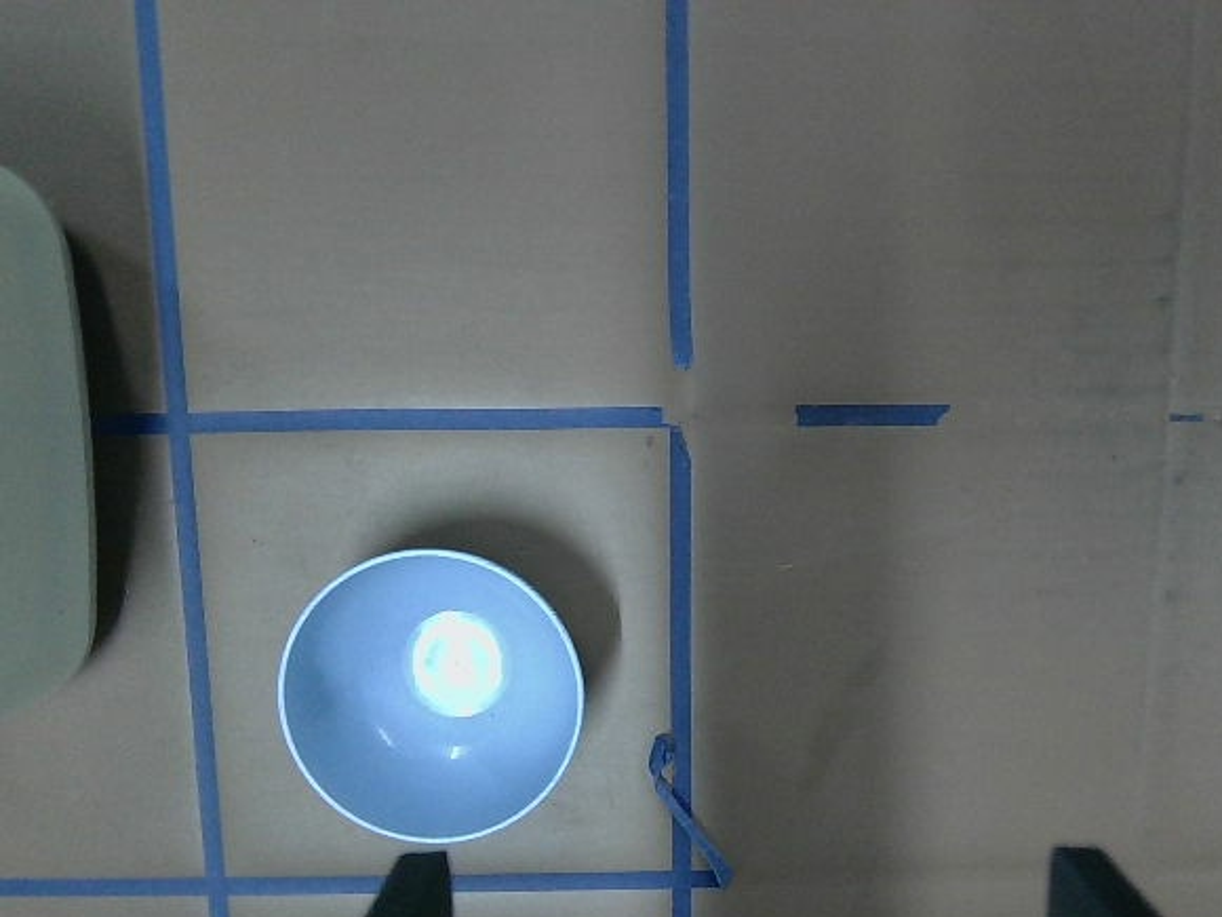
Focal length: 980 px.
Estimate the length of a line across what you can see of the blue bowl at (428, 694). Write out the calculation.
Physical size ≈ 13.3 cm
Edges: (279, 696), (582, 696)
Size in pixels = 582 − 279 = 303 px
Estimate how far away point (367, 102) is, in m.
0.44
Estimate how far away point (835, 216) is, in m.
0.45
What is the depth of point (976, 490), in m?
0.47
